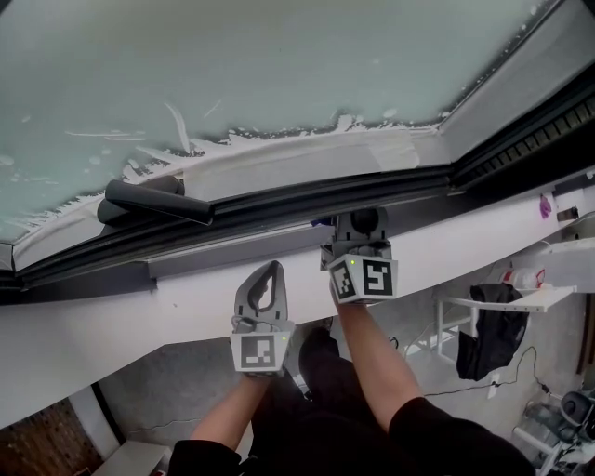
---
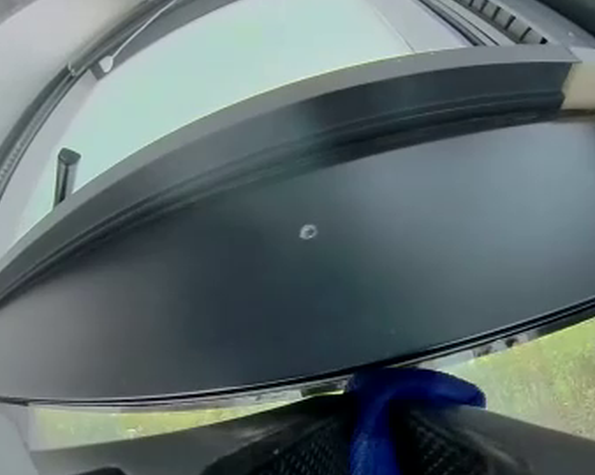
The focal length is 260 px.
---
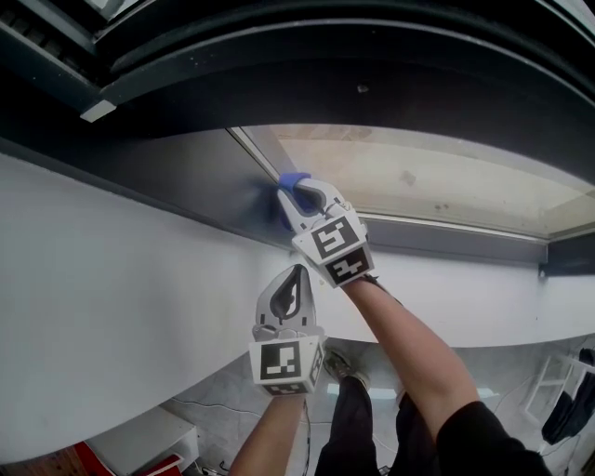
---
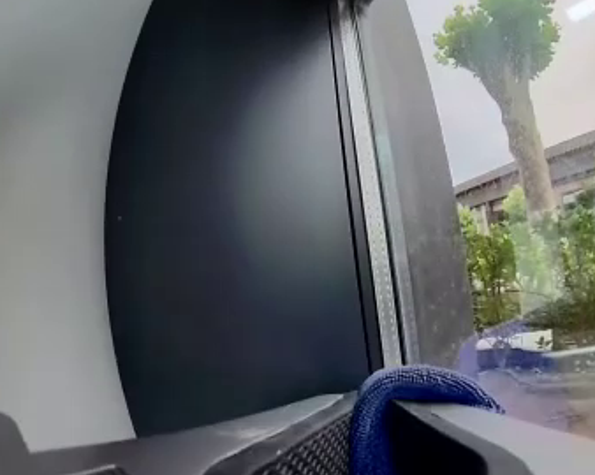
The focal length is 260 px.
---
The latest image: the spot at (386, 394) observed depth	83 millimeters
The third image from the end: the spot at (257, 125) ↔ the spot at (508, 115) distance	98 millimeters
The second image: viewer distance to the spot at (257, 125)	97 millimeters
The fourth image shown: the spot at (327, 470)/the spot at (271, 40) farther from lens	The spot at (271, 40)
